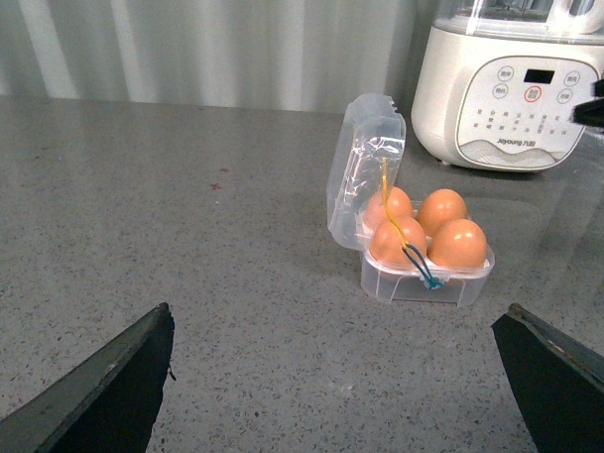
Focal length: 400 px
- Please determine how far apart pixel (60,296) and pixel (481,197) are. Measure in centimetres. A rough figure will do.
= 46
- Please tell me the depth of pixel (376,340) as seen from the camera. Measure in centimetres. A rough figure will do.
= 27
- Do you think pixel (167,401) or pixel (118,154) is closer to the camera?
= pixel (167,401)
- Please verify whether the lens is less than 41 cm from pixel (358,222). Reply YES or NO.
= YES
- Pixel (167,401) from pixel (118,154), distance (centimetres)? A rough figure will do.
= 41
